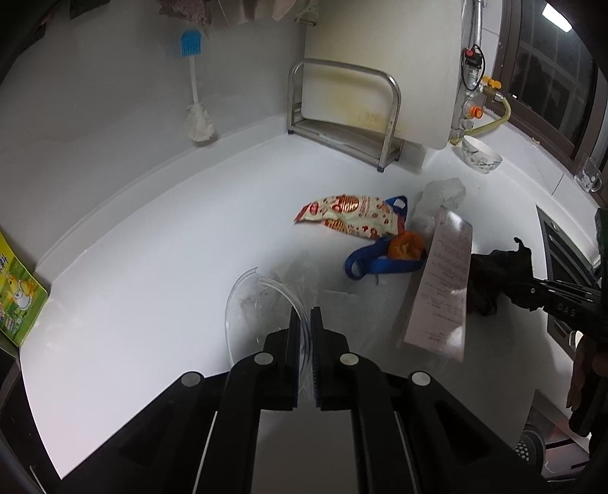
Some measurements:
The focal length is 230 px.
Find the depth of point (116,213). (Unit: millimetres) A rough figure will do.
259

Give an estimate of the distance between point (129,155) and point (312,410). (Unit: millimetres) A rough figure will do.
372

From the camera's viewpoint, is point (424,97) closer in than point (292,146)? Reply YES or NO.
YES.

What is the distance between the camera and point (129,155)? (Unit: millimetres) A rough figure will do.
237

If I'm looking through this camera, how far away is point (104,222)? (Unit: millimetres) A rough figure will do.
247

